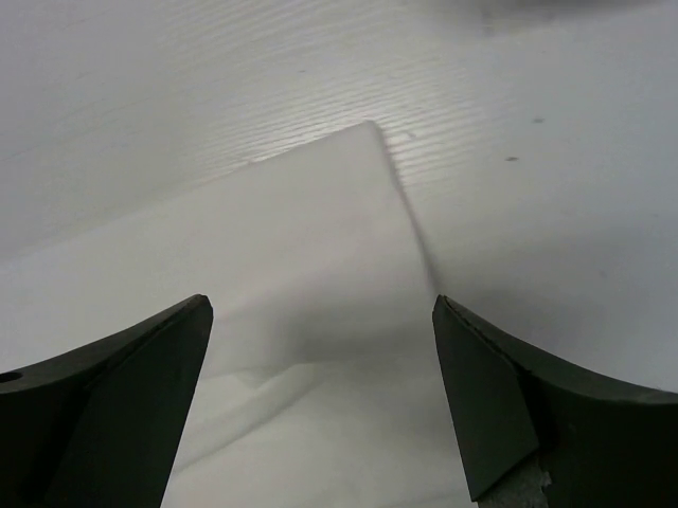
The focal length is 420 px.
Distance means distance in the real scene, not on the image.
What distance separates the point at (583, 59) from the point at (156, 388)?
223 mm
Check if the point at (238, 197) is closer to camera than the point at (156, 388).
no
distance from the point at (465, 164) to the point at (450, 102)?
32 mm
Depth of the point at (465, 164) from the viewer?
208 mm
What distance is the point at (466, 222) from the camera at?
212 mm
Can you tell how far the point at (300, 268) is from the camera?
232 mm
